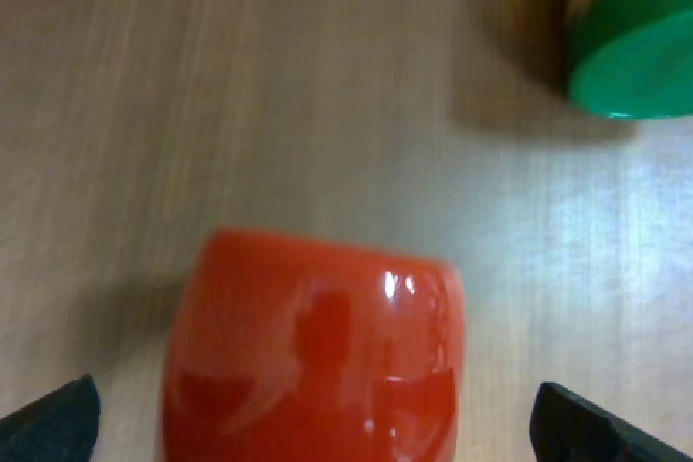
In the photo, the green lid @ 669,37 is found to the right of the gripper.
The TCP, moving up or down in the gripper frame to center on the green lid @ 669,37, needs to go 3 in up.
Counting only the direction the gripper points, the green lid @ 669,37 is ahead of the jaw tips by 3 in.
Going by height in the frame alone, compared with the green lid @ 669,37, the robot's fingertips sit lower.
